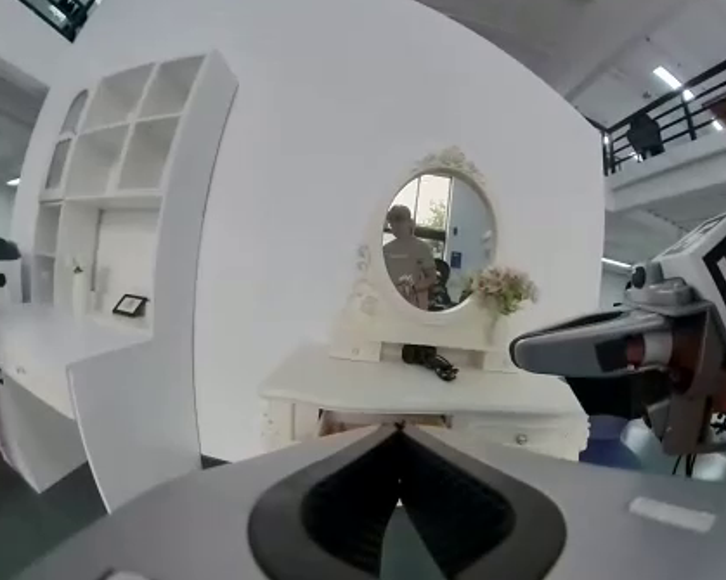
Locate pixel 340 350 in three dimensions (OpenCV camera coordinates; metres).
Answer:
(-0.078, 0.205, 0.873)

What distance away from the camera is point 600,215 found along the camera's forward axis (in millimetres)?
991

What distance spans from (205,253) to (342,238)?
0.590 meters

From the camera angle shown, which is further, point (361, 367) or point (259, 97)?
point (259, 97)

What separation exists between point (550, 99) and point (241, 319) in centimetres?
180.7

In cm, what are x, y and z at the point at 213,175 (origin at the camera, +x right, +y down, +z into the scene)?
(-64.9, -49.5, 103.1)

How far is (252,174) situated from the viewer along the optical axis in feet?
3.357

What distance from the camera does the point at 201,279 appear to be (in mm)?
1046

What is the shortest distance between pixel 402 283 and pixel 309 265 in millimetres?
370

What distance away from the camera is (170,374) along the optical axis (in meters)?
0.907

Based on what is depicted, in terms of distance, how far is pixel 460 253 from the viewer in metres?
0.996

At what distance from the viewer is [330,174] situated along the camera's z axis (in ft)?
3.307

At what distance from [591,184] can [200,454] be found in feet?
7.843

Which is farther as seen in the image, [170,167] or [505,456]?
[170,167]

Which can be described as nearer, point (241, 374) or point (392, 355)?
point (392, 355)

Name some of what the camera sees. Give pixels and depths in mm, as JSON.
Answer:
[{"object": "dressing table", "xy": [357, 380], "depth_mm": 709}]

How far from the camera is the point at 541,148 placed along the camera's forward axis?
3.203ft

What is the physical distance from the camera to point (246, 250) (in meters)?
1.033
